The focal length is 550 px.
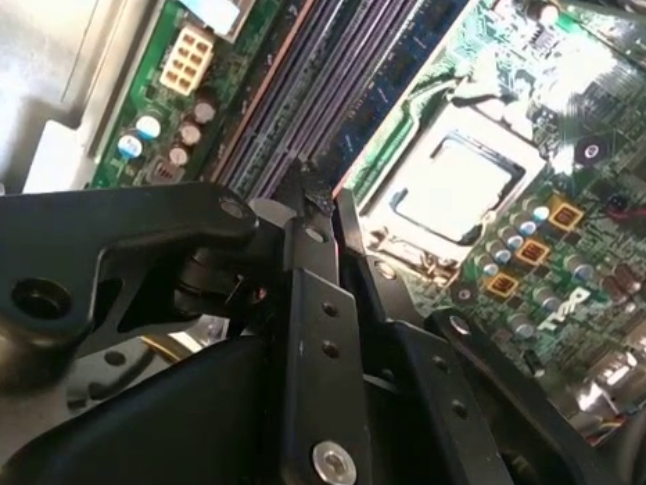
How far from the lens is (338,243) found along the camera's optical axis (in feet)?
0.459

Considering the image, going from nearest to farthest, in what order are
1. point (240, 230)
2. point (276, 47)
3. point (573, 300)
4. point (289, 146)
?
point (240, 230), point (276, 47), point (289, 146), point (573, 300)

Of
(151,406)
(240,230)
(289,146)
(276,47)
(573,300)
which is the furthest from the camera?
(573,300)

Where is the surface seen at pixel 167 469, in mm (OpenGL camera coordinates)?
(-17, -25, -61)

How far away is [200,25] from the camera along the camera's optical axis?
162 mm

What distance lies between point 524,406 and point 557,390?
185 millimetres

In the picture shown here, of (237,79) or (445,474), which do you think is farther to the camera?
(237,79)

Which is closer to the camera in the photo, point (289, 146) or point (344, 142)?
point (344, 142)

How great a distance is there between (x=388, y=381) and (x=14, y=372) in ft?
0.190

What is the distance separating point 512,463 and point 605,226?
6.23 inches

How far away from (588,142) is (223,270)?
0.156 m

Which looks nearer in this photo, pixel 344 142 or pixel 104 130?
pixel 344 142

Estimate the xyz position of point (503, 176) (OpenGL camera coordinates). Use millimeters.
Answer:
(66, 24, -204)

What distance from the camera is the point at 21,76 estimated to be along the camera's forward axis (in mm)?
189

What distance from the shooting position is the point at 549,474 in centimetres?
9.0

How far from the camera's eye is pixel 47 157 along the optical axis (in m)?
0.195

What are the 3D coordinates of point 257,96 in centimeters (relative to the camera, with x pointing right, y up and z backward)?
(-2.0, 4.4, -16.4)

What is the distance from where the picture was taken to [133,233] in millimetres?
87

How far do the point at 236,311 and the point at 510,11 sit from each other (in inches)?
5.28

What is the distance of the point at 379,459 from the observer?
77 mm

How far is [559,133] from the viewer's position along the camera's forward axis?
0.201 metres

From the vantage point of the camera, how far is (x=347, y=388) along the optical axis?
0.255ft

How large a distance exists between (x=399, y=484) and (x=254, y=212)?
65 millimetres
